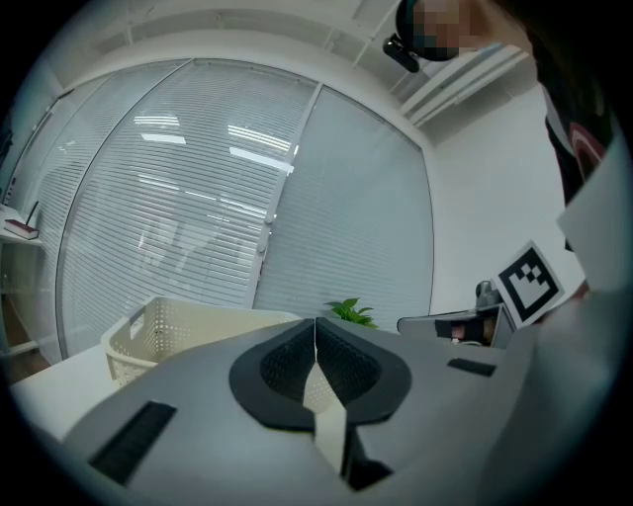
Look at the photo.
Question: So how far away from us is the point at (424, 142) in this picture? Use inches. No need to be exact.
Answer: About 48 in.

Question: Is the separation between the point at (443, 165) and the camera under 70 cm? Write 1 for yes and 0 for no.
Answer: 0

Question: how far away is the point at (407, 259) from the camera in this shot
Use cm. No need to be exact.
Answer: About 80 cm.

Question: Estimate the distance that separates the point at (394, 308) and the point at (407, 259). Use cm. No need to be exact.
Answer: About 30 cm.

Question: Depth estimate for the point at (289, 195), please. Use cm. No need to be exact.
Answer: About 58 cm.

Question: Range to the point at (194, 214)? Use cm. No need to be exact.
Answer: About 44 cm.

